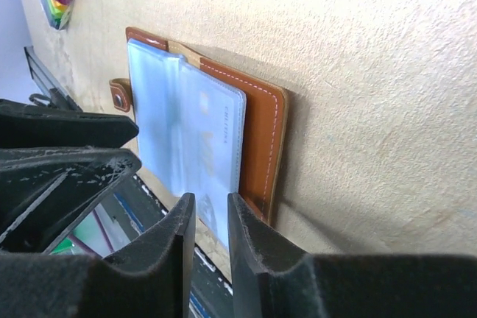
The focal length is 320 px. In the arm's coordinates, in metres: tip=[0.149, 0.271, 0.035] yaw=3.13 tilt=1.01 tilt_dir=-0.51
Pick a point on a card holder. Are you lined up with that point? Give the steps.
Card holder: pixel (189, 107)
Where the gripper would land if lowered straight down: (239, 187)
Error right in the image ~ -0.040 m
Error up in the image ~ 0.032 m
Image right, in the arm's axes = (cos(yaw), sin(yaw)) = (cos(3.13), sin(3.13)) = (-1.000, 0.012)
Image up, in the arm's axes = (-sin(yaw), cos(yaw)) = (-0.012, -1.000)
Move = error right * image right + error up * image up = -0.040 * (-1.000, 0.012) + 0.032 * (-0.012, -1.000) = (0.040, -0.032) m
Goal = tip + move = (0.149, 0.271) + (0.040, -0.032) = (0.189, 0.239) m
Distance to move = sqrt(0.040**2 + (-0.032)**2) = 0.051 m
Lined up (within 0.02 m)? 0.051 >= 0.02, so no
